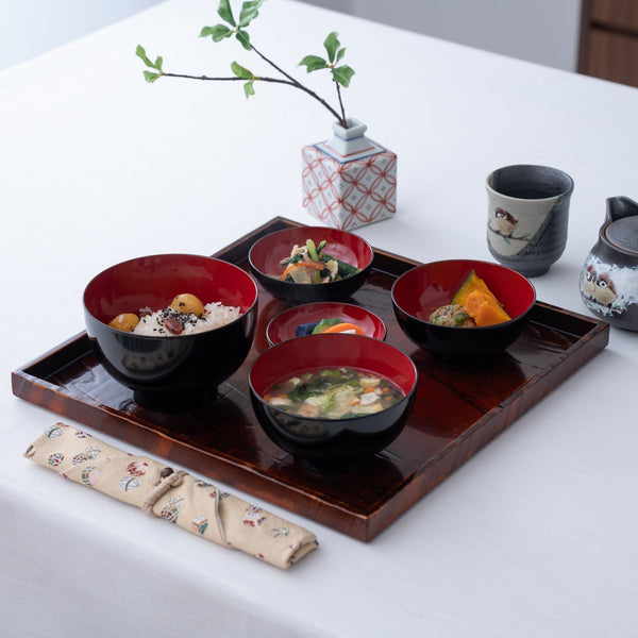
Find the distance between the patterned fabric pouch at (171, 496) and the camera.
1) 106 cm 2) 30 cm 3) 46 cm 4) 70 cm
1
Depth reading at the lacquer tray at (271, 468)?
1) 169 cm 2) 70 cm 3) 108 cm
3
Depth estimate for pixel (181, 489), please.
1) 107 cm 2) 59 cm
1
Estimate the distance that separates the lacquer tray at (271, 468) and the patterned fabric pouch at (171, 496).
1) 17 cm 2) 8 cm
2
